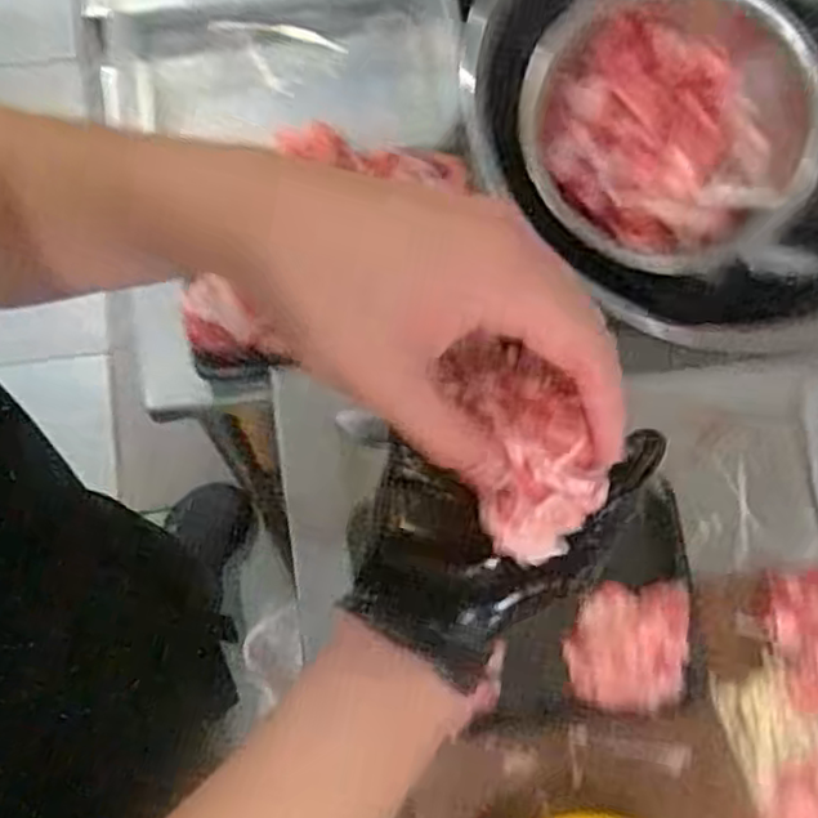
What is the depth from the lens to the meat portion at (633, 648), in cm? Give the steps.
Edge pixels: (618, 583), (618, 713)
Actual size across the view ≈ 8.6 cm
Apparent size = 713 - 583 = 130 px
Focal length ≈ 870 px
Depth = focal length · actual size / apparent size = 870 · 8.6 / 130 = 57.6 cm
